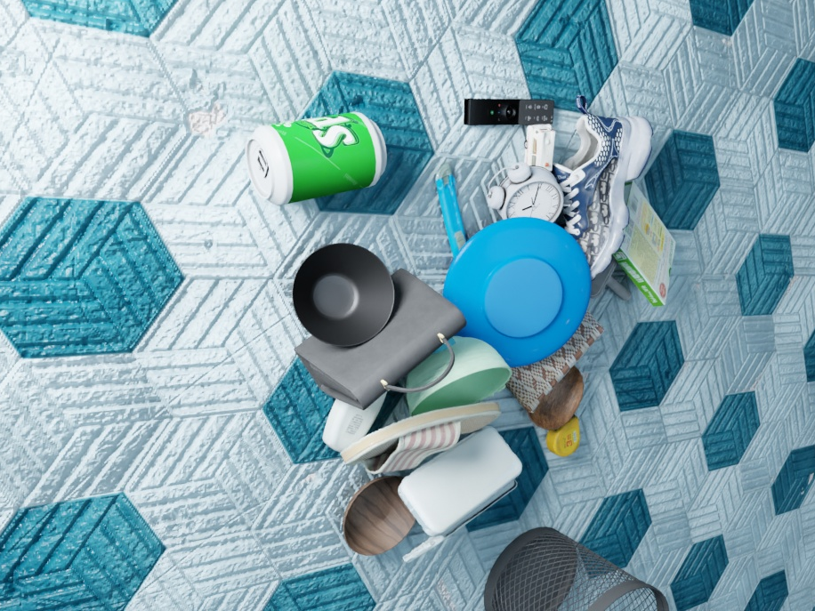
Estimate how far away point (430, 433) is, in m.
1.089
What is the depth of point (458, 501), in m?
1.137
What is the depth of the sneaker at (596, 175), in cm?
120.7
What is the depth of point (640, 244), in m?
1.304
